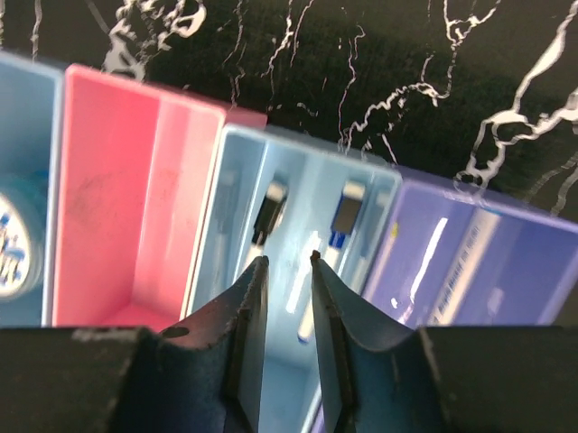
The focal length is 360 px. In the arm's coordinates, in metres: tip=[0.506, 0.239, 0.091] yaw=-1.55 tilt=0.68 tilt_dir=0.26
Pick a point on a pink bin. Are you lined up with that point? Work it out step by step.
Pink bin: at (141, 143)
Where the gripper would land if lowered straight down: (312, 227)
Gap right in the image ~ -0.103 m
Gap up in the image ~ 0.051 m
Image right, in the arm's axes = (cos(yaw), sin(yaw)) = (cos(-1.55), sin(-1.55)) = (0.021, -1.000)
Image up, in the arm's axes = (-sin(yaw), cos(yaw)) = (1.000, 0.021)
Move = gap right * image right + gap up * image up = -0.103 * (0.021, -1.000) + 0.051 * (1.000, 0.021) = (0.049, 0.104) m
New position = tip + move = (0.506, 0.239) + (0.049, 0.104) = (0.555, 0.343) m
Distance to move = sqrt(0.049**2 + 0.104**2) = 0.115 m
Lined up (within 0.02 m)? 0.115 >= 0.02, so no
